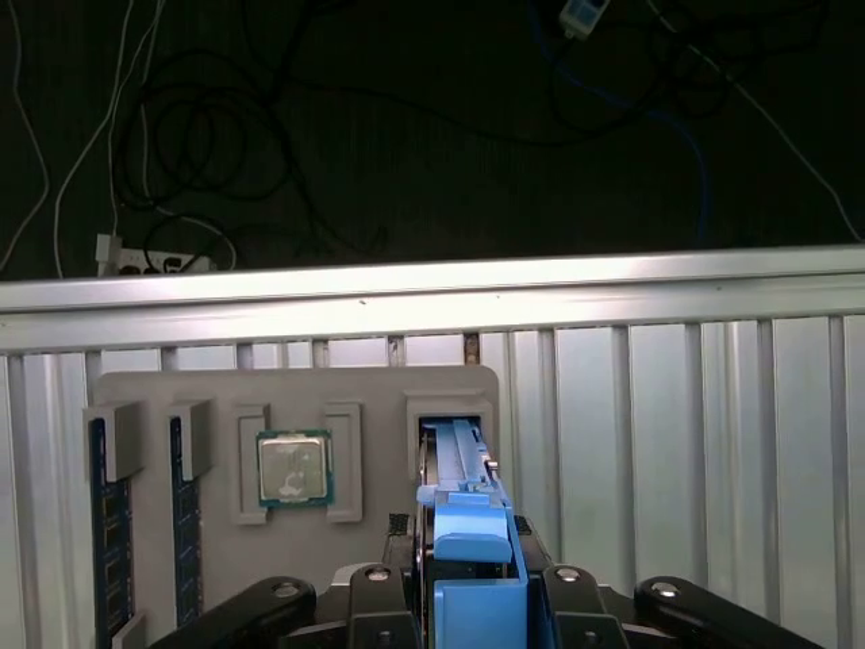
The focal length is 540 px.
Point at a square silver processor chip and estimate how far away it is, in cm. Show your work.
Location: (292, 459)
Edges: (291, 433), (295, 502)
Apparent size = sqrt((295 - 291)^2 + (502 - 433)^2) = 69 px
True size ≈ 3.4 cm
Distance from the camera = focal length * true size / apparent size = 540 * 3.4 / 69 = 26.6 cm
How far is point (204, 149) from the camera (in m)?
1.098
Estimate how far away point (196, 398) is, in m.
0.271
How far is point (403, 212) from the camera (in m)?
1.104
